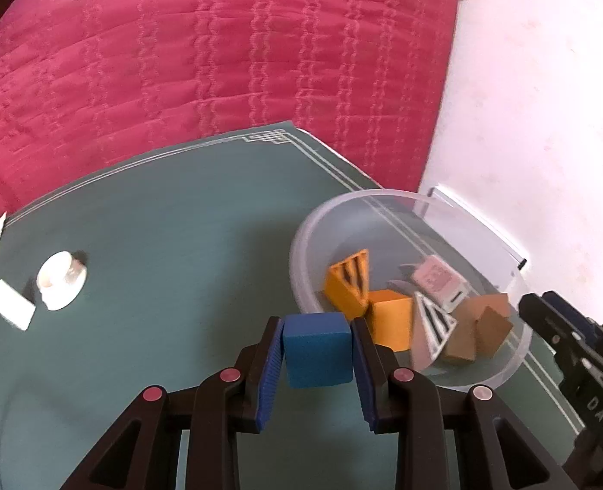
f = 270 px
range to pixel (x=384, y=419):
6.2 centimetres
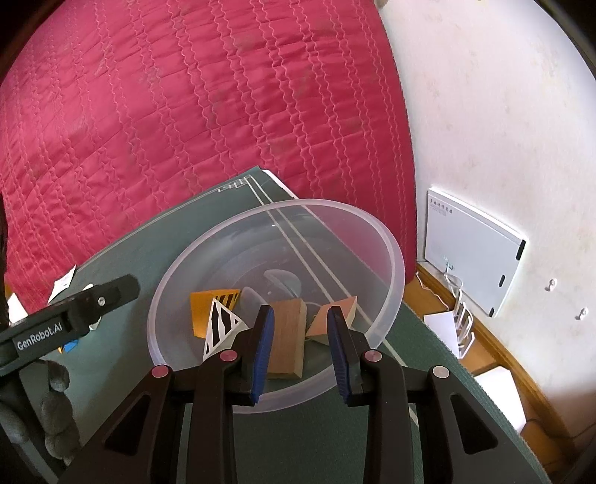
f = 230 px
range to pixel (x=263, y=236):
27.4 centimetres
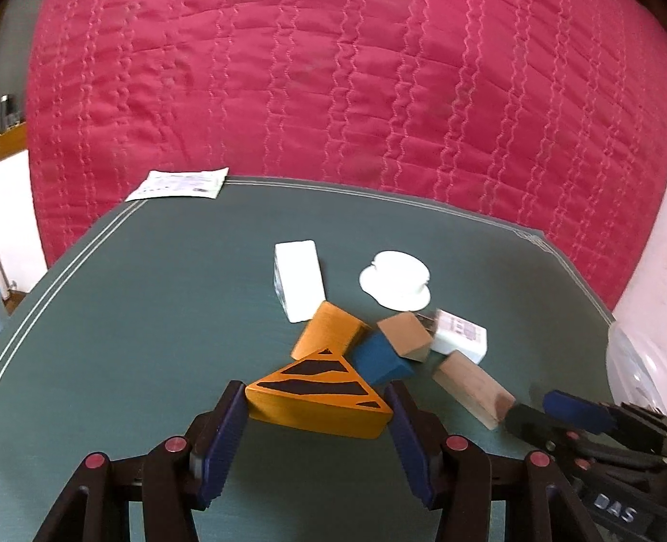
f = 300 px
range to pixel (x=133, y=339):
17.3 centimetres
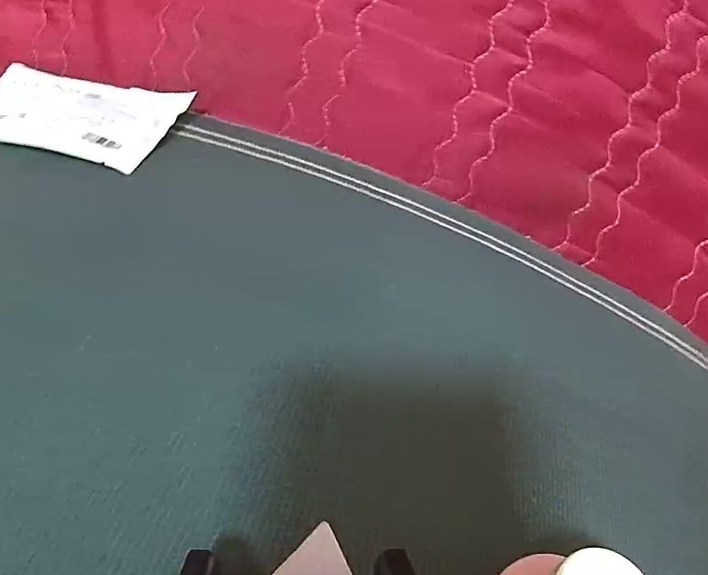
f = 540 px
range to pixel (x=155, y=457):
13.9 centimetres
